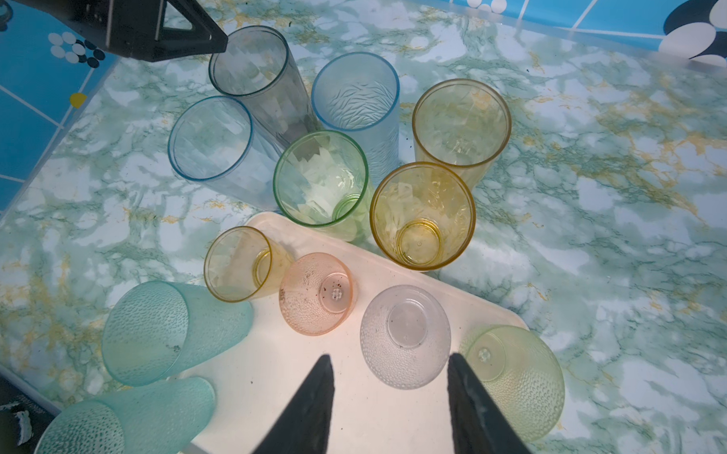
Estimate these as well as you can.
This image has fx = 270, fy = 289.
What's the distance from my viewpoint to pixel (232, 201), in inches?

I'd estimate 16.0 in.

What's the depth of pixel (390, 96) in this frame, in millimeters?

About 255 mm.

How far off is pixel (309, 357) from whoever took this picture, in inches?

About 13.1 in from the camera.

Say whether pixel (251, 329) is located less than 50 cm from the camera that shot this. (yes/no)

yes

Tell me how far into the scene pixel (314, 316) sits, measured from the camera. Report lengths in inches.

Somewhere near 10.5 in.

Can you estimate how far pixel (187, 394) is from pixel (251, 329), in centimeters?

Close to 7.9 cm.

